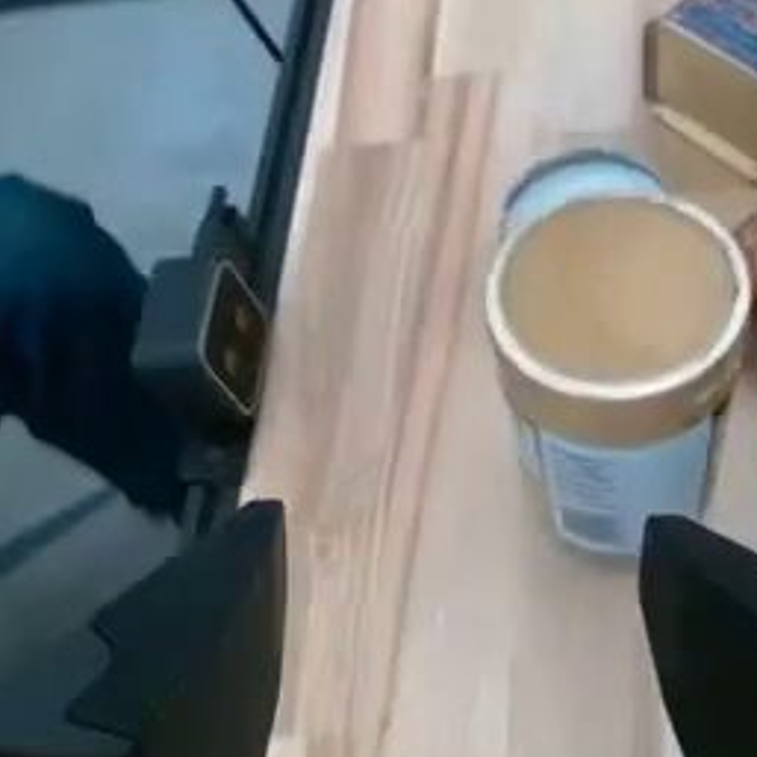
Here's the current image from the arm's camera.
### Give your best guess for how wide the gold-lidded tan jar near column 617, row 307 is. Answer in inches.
2.0

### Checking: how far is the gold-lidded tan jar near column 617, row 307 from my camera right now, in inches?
8.4

